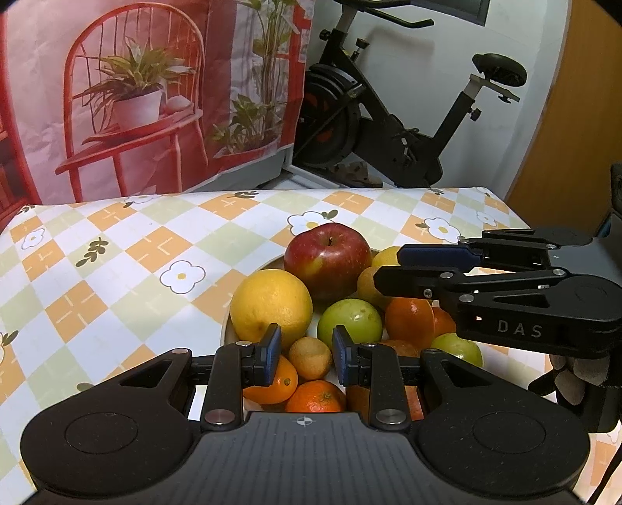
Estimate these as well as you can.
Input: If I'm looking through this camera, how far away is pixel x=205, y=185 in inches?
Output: 36.3 inches or so.
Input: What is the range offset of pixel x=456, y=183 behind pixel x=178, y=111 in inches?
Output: Close to 23.3 inches.
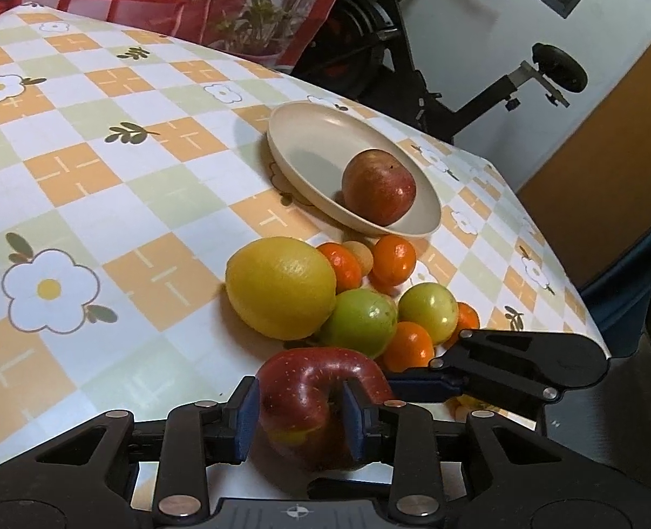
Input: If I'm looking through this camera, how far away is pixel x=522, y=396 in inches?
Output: 6.6 inches or so.
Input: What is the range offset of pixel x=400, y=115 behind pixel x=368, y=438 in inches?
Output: Close to 48.7 inches.
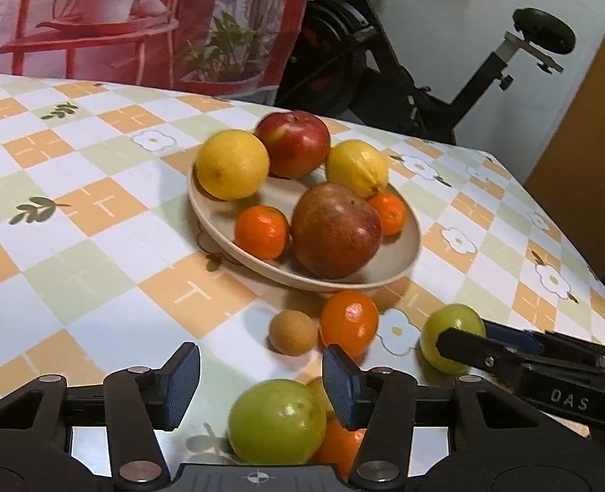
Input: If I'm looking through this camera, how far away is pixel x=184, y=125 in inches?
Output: 16.0 inches or so.
